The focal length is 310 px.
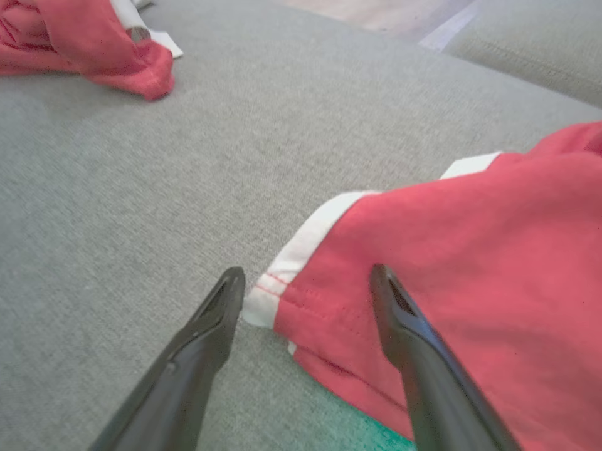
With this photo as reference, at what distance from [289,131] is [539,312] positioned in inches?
5.30

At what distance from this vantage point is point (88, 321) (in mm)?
110

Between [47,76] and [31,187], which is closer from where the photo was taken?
[31,187]

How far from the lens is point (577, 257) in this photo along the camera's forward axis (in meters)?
0.100

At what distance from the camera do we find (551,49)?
1.145 feet

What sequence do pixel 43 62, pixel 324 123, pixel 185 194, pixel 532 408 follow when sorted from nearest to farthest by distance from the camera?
1. pixel 532 408
2. pixel 185 194
3. pixel 324 123
4. pixel 43 62

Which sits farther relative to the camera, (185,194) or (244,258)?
(185,194)

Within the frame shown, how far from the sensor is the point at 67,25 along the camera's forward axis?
166 mm

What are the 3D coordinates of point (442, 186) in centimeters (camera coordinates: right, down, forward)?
(4.8, -1.3, 10.7)

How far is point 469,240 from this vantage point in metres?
0.102

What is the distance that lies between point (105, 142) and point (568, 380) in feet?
0.725

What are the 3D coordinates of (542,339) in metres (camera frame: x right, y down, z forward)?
(0.075, 0.035, 0.091)

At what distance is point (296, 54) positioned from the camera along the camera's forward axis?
0.223m

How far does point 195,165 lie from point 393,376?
0.416 feet

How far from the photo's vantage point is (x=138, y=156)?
159mm

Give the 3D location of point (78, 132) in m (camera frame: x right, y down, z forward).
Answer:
(-0.123, -0.051, 0.172)

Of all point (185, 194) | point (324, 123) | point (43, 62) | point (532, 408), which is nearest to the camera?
point (532, 408)

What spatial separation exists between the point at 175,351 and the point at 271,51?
0.217 metres

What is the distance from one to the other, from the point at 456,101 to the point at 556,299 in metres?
0.137

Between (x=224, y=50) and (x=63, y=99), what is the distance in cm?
10.8

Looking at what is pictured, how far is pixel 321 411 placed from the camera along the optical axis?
9.2 centimetres

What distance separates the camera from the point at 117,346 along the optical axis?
0.105 metres

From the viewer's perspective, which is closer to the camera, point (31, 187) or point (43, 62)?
point (31, 187)
